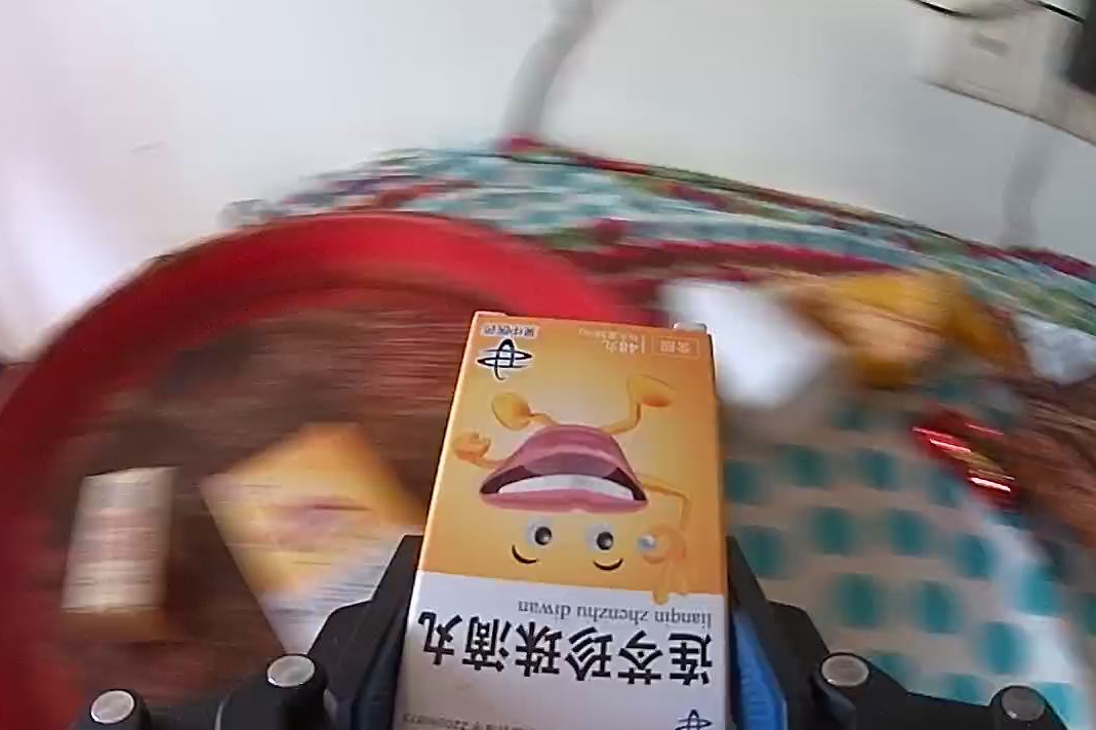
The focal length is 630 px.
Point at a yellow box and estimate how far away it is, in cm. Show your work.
Pixel: (577, 523)
Endpoints: (424, 532), (726, 558)
Size in pixels = √((726 - 424)² + (558 - 532)²) = 303 px
Physical size ≈ 4.9 cm
Depth = focal length · physical size / size in pixels = 630 · 4.9 / 303 = 10.2 cm
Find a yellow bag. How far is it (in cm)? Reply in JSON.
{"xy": [896, 328], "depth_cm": 24.0}
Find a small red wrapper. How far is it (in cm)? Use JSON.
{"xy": [968, 461], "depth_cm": 24.3}
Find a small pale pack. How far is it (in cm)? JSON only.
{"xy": [116, 544], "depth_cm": 17.9}
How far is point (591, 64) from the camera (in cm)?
42.3
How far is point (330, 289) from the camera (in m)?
0.342
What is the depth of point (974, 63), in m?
0.330
